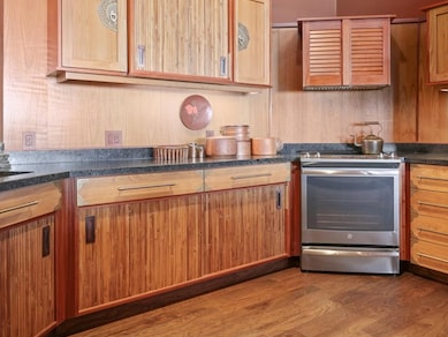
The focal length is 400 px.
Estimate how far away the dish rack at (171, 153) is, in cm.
290.6
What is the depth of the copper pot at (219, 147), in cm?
319.9
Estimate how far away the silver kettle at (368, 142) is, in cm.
345.9
